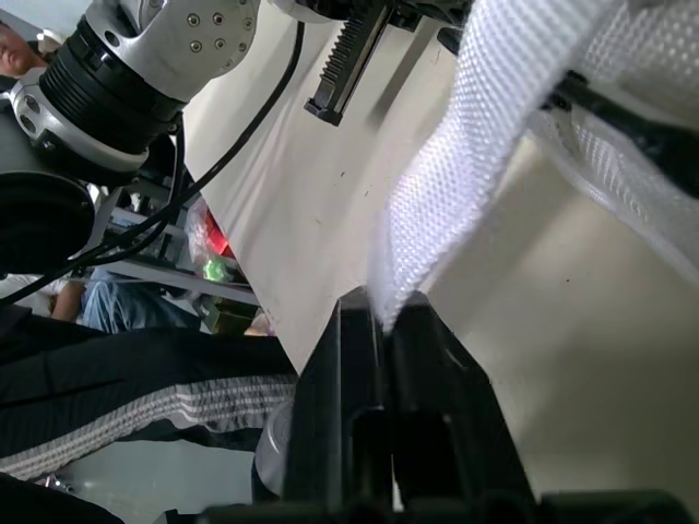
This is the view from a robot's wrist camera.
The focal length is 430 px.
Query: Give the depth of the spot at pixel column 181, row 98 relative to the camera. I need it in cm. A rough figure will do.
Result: 22 centimeters.
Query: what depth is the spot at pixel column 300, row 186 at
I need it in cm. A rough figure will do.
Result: 24 centimeters.
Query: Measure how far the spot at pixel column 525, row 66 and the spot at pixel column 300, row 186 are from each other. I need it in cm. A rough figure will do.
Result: 18 centimeters.
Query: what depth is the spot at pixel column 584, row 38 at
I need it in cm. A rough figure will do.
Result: 7 centimeters.
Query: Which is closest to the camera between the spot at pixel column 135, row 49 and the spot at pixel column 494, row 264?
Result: The spot at pixel column 494, row 264.
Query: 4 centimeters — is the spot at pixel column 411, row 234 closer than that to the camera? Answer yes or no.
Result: No.
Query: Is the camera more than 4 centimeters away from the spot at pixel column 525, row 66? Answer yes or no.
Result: Yes.
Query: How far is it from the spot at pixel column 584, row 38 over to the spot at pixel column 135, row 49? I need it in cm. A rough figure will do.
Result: 19 centimeters.
